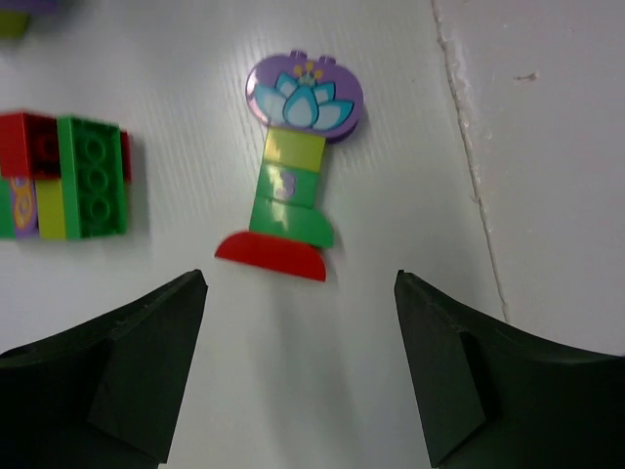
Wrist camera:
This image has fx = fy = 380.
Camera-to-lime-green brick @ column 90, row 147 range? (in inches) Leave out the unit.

8.0

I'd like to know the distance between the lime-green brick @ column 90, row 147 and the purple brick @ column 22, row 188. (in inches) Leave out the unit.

1.7

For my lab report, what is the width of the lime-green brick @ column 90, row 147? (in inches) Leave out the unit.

1.3

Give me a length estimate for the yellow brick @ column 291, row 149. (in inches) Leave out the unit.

1.2

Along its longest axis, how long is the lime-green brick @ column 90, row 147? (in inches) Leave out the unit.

2.4

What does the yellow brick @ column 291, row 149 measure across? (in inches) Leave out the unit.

0.7

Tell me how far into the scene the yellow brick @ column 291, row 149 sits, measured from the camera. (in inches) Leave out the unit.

8.0

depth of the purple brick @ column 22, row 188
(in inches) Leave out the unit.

7.9

